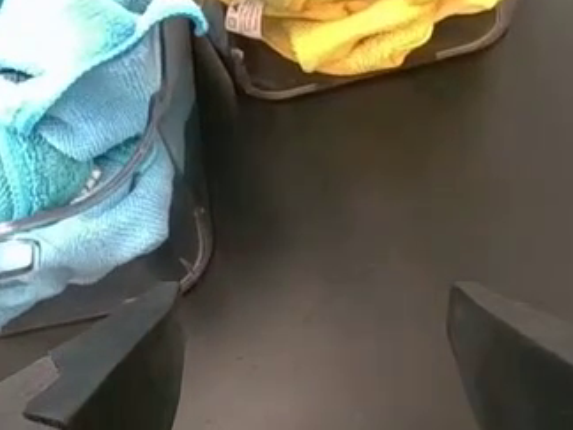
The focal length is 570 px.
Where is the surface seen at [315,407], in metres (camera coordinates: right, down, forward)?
(0.011, 0.077, 0.228)

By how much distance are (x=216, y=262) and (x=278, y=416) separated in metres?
0.075

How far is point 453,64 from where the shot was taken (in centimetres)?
29.5

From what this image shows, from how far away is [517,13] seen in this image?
0.303 meters

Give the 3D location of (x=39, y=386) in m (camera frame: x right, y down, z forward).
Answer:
(-0.029, 0.020, 0.066)

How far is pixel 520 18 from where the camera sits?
0.301 metres

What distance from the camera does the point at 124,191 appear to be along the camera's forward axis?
0.615 feet

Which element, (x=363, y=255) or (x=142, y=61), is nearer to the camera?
(x=142, y=61)

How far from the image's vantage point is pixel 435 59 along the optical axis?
29.0 cm

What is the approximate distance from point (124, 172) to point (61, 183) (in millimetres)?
22

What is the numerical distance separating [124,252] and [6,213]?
4.1 cm

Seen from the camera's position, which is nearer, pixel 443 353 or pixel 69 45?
pixel 69 45

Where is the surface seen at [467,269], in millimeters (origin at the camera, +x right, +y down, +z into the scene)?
(76, 23, 244)

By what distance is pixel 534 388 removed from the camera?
0.080 m

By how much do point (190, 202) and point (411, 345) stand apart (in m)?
0.122

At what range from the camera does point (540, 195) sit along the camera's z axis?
0.255 metres

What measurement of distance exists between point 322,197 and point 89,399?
213mm

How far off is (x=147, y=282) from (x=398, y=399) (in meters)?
0.123

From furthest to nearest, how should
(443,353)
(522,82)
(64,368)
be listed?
1. (522,82)
2. (443,353)
3. (64,368)

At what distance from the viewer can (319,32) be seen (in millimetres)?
256

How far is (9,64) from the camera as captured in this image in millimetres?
179

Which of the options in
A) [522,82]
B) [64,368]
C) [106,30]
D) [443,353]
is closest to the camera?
[64,368]

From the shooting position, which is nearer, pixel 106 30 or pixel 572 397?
pixel 572 397
